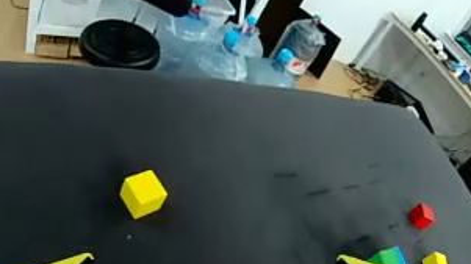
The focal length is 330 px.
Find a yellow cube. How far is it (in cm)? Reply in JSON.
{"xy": [141, 194], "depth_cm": 28.8}
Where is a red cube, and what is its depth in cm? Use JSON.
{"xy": [423, 214], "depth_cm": 46.0}
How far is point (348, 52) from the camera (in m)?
2.71
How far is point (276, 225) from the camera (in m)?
0.36
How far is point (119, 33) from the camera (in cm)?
119.8
